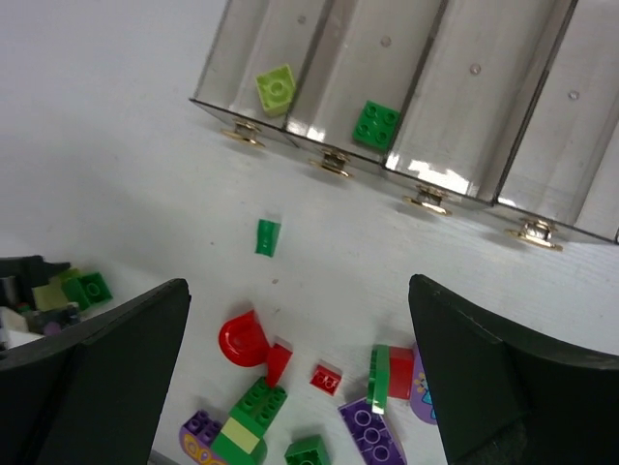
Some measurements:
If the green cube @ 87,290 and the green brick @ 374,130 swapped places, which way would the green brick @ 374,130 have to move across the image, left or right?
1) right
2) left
2
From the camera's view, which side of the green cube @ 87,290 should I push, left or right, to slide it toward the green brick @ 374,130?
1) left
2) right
1
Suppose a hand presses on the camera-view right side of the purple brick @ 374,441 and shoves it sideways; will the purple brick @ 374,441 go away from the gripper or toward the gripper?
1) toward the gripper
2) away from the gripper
1
